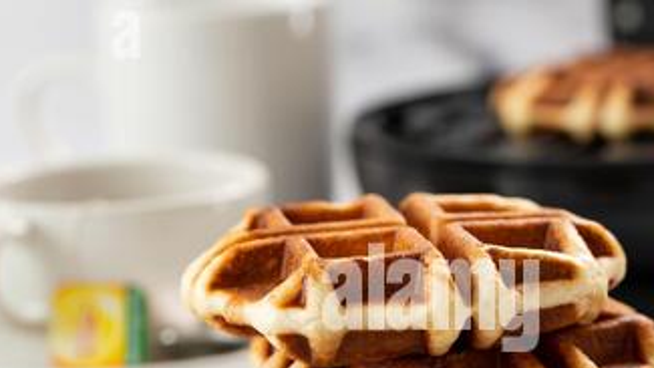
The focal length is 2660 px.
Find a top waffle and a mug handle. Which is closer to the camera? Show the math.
Top waffle: pixel (401, 276), depth ≈ 63.3 cm
Mug handle: pixel (37, 101), depth ≈ 104.4 cm
Depths: 63.3 < 104.4
Answer: top waffle
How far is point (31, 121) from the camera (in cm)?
103.6
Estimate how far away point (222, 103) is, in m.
1.016
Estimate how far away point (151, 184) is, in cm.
91.7
